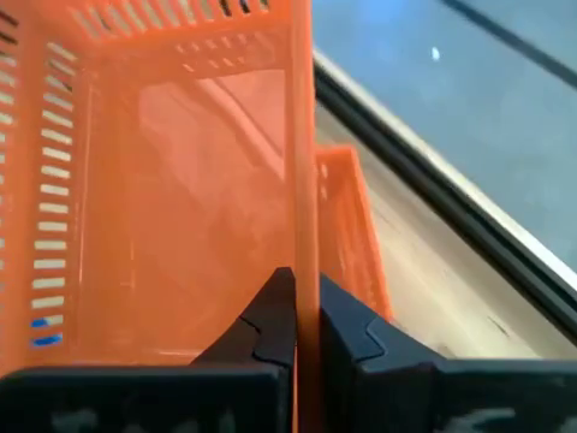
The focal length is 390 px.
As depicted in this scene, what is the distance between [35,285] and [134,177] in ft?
0.20

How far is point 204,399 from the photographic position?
3.5cm

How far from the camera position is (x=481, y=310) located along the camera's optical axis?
0.29m

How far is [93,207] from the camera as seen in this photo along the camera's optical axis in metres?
0.17

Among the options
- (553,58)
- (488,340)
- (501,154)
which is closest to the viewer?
(488,340)

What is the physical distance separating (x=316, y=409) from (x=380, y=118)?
313 millimetres

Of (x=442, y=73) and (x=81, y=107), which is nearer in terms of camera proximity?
(x=81, y=107)

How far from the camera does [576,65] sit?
144.7 centimetres

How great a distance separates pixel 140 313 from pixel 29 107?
98 millimetres

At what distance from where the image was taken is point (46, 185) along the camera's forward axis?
16.3 centimetres

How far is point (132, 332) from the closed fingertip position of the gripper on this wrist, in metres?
0.09

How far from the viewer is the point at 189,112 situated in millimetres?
173

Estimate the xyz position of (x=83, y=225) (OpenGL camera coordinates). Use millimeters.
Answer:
(-94, -4, -171)

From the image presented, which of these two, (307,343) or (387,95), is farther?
(387,95)

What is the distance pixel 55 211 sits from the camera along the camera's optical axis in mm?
166

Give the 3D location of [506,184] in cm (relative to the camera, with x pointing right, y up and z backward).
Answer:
(67.5, 9.9, -125.7)

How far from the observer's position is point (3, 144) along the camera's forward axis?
0.14 metres

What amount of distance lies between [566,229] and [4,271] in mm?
1398

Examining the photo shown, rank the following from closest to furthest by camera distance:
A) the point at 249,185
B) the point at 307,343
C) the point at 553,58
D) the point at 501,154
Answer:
the point at 307,343
the point at 249,185
the point at 501,154
the point at 553,58

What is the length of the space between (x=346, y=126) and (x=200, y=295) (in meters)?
0.25

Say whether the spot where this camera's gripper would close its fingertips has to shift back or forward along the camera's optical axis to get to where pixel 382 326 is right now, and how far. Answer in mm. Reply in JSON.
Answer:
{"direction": "back", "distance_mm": 37}

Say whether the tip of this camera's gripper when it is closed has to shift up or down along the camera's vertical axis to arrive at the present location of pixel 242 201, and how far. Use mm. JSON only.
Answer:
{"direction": "up", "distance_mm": 25}

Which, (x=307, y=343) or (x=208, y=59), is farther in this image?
(x=208, y=59)

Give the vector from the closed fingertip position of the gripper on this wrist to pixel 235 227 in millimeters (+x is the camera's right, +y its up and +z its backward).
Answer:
(-25, 14, -54)

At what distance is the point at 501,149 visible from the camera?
1311mm

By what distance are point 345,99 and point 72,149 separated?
260 mm

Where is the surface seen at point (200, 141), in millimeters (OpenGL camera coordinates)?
(-39, 33, -171)
